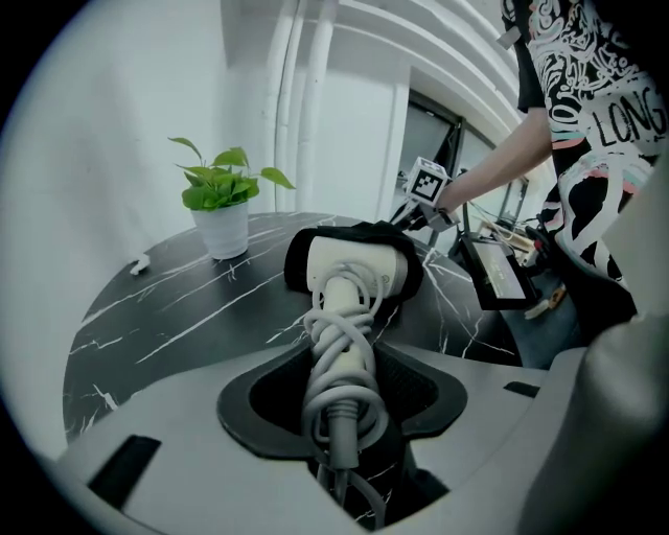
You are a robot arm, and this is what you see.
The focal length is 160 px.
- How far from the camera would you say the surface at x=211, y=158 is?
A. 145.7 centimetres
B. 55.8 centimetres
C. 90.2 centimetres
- B. 55.8 centimetres
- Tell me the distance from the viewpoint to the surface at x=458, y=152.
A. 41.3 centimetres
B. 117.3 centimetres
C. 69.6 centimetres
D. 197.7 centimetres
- B. 117.3 centimetres
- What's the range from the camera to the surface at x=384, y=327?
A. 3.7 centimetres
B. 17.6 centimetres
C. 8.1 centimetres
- B. 17.6 centimetres
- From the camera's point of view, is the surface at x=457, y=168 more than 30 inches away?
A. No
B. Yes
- B. Yes
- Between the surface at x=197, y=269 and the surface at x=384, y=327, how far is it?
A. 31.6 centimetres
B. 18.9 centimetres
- A. 31.6 centimetres
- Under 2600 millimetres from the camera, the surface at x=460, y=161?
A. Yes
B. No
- A. Yes
